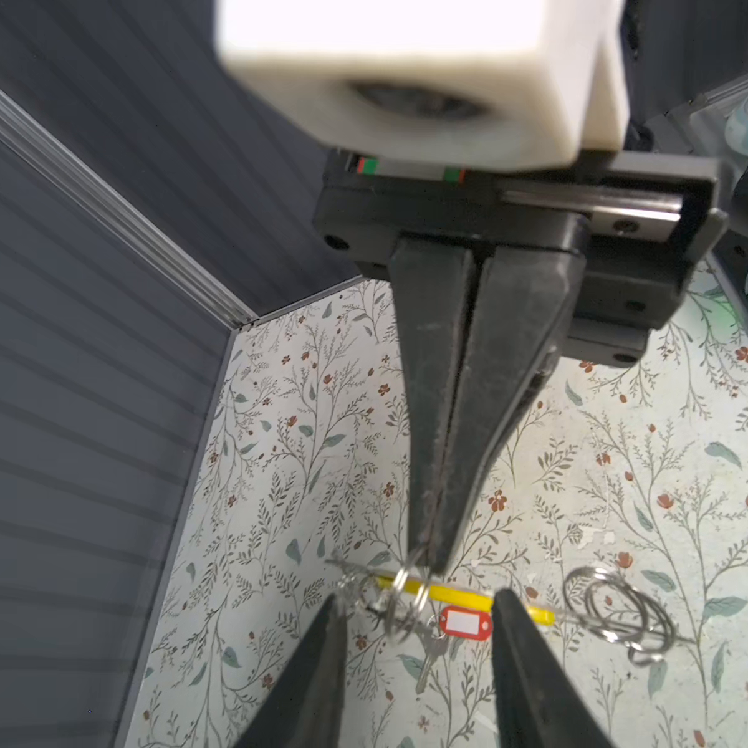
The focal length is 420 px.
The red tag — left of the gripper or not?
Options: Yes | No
No
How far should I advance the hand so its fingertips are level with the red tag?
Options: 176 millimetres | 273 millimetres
176 millimetres
